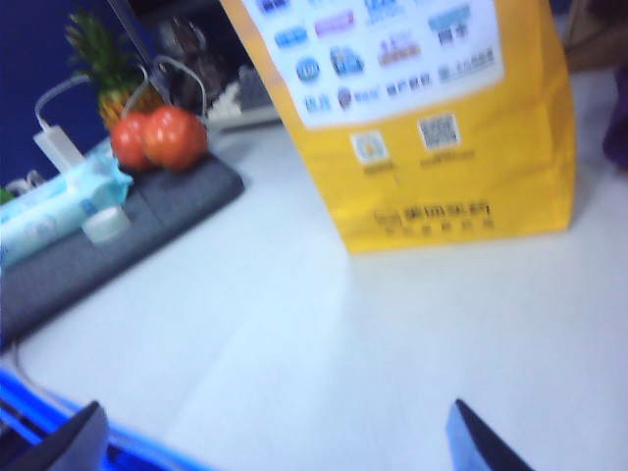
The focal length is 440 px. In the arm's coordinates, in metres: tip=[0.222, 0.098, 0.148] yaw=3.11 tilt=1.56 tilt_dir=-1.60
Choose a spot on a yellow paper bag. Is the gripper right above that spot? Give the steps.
Yellow paper bag: pixel (442, 187)
Going straight down, the gripper lands: below the image
Error right in the image ≈ 0.060 m
Error up in the image ≈ 0.191 m
Image right, in the arm's axes = (cos(yaw), sin(yaw)) = (cos(3.11), sin(3.11)) = (-1.000, 0.032)
Image up, in the arm's axes = (-sin(yaw), cos(yaw)) = (-0.032, -1.000)
Move = error right × image right + error up × image up = 0.060 × (-1.000, 0.032) + 0.191 × (-0.032, -1.000) = (-0.066, -0.189) m
Target = tip + move = (0.222, 0.098) + (-0.066, -0.189) = (0.156, -0.091) m
Length of the move = √((-0.066)² + (-0.189)²) = 0.200 m
Lined up (within 0.02 m)? 0.200 ≥ 0.02, so no
